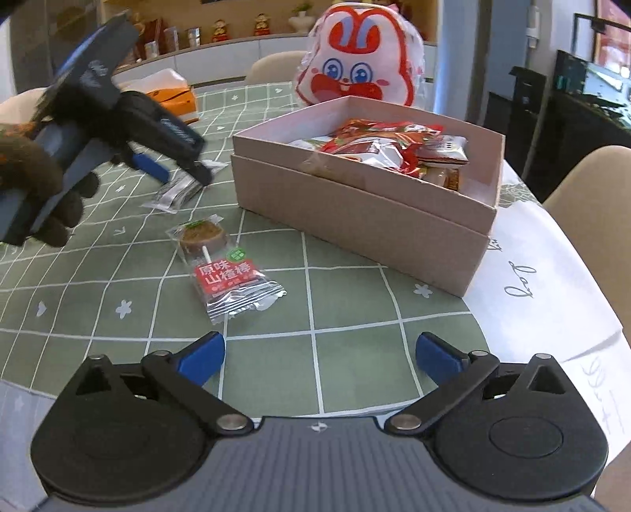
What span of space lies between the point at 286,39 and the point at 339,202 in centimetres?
130.3

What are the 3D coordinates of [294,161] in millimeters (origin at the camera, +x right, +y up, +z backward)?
(-16, 70, -188)

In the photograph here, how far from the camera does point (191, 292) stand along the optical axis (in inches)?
6.98

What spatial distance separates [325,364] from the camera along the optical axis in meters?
0.143

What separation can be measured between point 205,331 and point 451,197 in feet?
0.510

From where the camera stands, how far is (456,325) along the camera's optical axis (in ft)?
0.517

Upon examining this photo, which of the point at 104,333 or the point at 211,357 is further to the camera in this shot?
the point at 104,333

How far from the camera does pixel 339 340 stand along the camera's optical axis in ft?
0.501

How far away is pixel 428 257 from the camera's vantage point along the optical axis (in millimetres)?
172

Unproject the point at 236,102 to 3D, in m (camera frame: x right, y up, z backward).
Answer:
(-0.180, 0.358, -0.558)

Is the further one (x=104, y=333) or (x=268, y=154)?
(x=268, y=154)

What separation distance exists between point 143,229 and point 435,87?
4.838 feet

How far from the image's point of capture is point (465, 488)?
0.035 meters

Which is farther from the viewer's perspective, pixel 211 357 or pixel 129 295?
pixel 129 295

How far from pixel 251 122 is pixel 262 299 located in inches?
15.64

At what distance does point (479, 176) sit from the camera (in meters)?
0.288

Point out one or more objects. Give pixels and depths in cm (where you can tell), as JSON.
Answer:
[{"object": "packet", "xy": [175, 194], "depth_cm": 26.9}, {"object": "red label", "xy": [222, 268]}, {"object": "rabbit-face bag", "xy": [363, 59], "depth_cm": 35.4}, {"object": "beige box", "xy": [355, 196], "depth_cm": 17.8}]

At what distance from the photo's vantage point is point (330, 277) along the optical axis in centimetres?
18.6
